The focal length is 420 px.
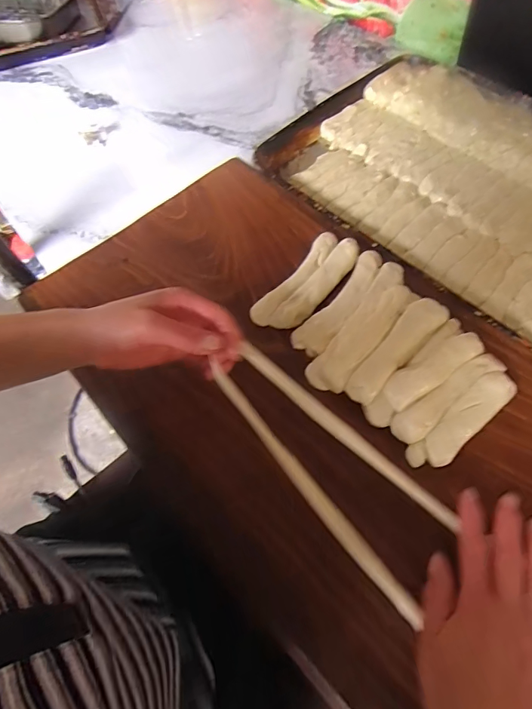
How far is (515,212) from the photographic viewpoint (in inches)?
20.49

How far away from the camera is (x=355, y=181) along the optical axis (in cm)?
58.4

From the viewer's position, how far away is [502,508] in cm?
35.0

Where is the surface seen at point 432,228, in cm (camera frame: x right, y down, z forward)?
(22.5, -17.2, 52.7)

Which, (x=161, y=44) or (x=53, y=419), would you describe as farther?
(x=53, y=419)

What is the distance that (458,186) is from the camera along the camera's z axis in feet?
1.81

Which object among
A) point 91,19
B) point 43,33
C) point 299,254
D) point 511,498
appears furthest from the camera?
point 91,19

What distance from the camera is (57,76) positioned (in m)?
0.85

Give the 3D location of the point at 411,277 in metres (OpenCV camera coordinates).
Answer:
(0.167, -0.091, 0.455)

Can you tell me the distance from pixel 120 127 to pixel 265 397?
0.62 meters

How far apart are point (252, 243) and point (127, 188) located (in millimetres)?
300

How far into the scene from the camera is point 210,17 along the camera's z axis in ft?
3.00

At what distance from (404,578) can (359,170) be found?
1.691ft

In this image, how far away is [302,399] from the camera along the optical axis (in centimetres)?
38.6

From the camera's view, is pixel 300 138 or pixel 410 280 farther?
pixel 300 138

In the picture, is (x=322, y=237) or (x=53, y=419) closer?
(x=322, y=237)

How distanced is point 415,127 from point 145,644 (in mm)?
705

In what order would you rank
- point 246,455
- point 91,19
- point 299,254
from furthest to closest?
1. point 91,19
2. point 299,254
3. point 246,455

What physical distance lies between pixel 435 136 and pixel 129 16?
0.83 meters

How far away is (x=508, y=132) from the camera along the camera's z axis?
1.805ft

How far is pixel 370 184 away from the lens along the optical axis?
1.887 feet

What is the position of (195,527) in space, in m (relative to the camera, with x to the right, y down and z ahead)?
(-0.060, 0.151, 0.434)

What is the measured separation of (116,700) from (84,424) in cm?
91.5
